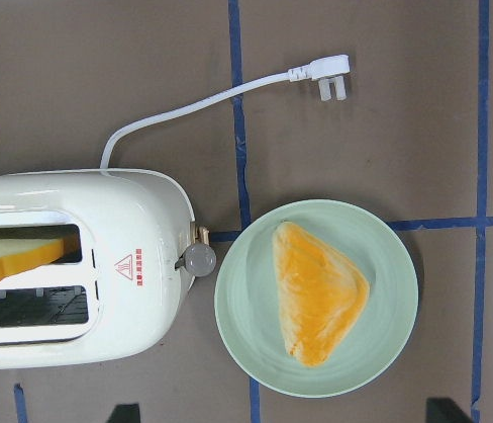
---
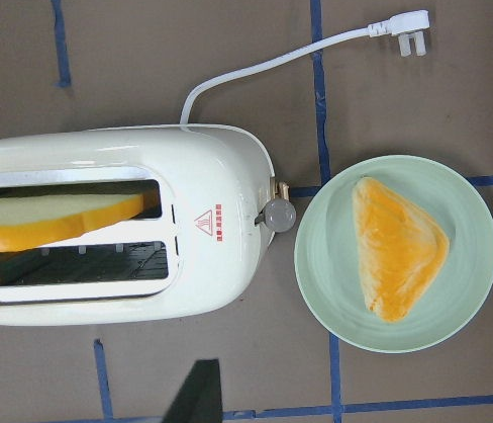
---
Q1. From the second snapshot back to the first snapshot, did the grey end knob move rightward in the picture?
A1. No

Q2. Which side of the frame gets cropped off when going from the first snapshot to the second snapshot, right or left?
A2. Right

